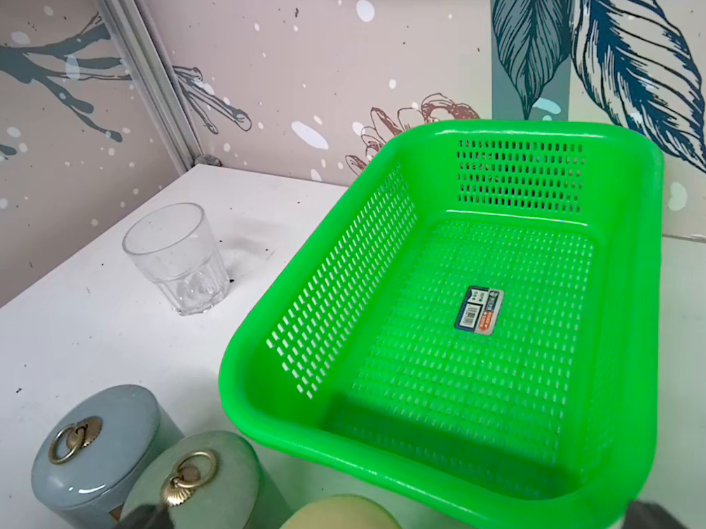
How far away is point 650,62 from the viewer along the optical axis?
42.0 cm

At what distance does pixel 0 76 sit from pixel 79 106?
0.315ft

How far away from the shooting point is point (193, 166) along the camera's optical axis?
2.810 ft

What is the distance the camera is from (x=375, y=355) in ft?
1.387

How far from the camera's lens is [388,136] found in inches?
24.61

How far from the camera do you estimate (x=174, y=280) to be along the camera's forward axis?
493 mm

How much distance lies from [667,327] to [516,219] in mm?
183

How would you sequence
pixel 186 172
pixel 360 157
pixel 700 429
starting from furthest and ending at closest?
1. pixel 186 172
2. pixel 360 157
3. pixel 700 429

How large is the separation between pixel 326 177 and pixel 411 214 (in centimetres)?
24.3

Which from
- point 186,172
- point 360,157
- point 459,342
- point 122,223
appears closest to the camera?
point 459,342

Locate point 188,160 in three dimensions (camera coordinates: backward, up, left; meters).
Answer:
(-0.854, 0.172, 0.284)

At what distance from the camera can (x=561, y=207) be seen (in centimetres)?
48.1

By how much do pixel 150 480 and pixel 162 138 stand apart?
664 mm

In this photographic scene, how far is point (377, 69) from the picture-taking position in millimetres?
582

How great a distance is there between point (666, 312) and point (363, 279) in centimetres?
26.7

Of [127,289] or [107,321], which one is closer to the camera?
[107,321]

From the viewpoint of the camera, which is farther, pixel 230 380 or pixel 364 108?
pixel 364 108

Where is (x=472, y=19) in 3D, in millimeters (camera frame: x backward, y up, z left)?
(-487, 243, -128)

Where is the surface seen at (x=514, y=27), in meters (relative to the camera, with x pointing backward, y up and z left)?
(-0.469, 0.227, -0.167)

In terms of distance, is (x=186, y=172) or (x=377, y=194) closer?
(x=377, y=194)

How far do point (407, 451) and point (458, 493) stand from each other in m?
0.128

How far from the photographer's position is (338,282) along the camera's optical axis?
0.418 metres

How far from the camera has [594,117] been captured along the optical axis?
0.473 metres
